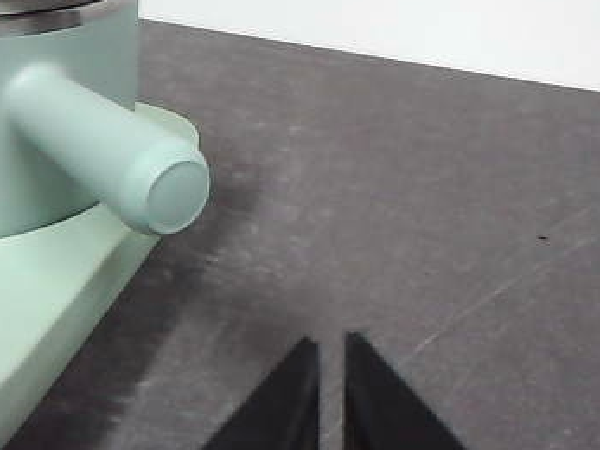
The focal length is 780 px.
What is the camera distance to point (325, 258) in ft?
1.341

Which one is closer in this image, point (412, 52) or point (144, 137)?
point (144, 137)

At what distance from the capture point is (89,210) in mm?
321

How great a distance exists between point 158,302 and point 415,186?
197 mm

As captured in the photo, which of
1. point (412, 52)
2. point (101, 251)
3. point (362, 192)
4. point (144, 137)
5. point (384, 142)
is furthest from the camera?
point (412, 52)

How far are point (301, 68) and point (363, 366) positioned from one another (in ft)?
1.888

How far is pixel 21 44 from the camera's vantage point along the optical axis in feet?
0.878

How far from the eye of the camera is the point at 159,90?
0.587 meters

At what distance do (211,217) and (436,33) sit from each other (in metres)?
0.352

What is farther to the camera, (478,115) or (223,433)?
(478,115)

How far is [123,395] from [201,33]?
473 mm

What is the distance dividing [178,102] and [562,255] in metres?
0.292

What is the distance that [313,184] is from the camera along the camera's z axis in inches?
18.88

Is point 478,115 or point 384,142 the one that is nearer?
point 384,142

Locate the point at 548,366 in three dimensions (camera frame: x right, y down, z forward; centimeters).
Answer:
(11.2, 6.3, 35.1)

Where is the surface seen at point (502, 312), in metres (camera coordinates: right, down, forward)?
(0.099, 0.043, 0.384)

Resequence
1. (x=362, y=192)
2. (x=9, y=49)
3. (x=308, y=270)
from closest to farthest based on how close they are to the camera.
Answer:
(x=9, y=49), (x=308, y=270), (x=362, y=192)

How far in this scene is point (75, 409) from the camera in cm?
30.3

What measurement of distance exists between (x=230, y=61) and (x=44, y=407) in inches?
16.28

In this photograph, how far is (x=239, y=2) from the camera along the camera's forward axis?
70.7 cm

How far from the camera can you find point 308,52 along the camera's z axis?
2.310 ft

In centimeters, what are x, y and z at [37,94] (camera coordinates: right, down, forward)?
(-9.0, -4.5, 26.9)

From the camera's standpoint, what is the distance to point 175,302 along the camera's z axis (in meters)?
0.365
